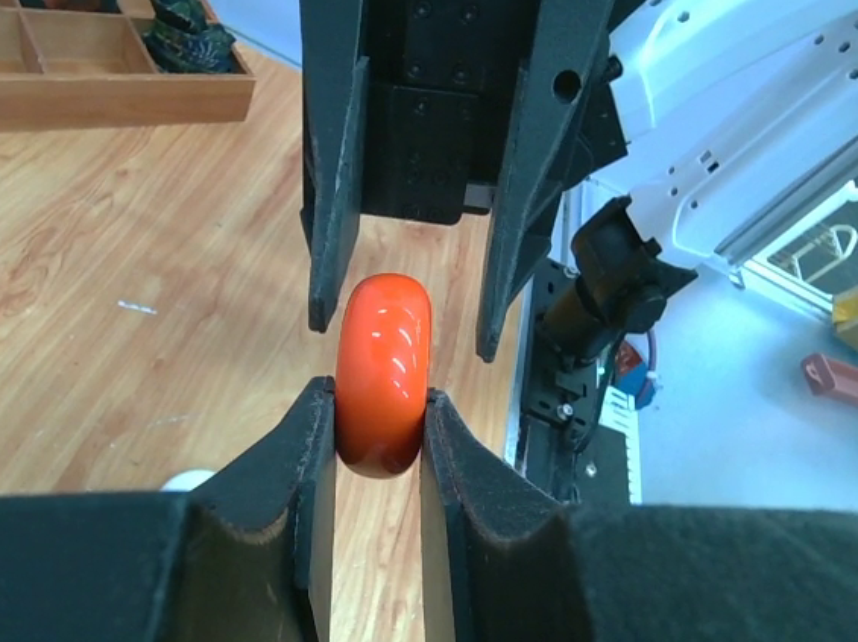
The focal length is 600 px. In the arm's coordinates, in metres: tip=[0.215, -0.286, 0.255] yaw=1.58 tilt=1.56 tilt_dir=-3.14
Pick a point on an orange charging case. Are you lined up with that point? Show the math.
Orange charging case: at (383, 354)
Spot straight below the gripper: (378, 394)
Error right in the image ≈ -0.008 m
Error up in the image ≈ -0.008 m (measured in the arm's xy plane; from this camera angle, the point appears above the landing spot)
Image right, in the arm's axes = (cos(yaw), sin(yaw)) = (cos(1.58), sin(1.58)) = (-0.009, 1.000)
Image up, in the arm's axes = (-sin(yaw), cos(yaw)) = (-1.000, -0.009)
Move = error right × image right + error up × image up = -0.008 × (-0.009, 1.000) + (-0.008) × (-1.000, -0.009) = (0.008, -0.008) m
New position = tip + move = (0.215, -0.286) + (0.008, -0.008) = (0.223, -0.294) m
Distance to move = √(0.008² + (-0.008)²) = 0.011 m
Lined up (within 0.02 m)? 0.011 < 0.02, so yes
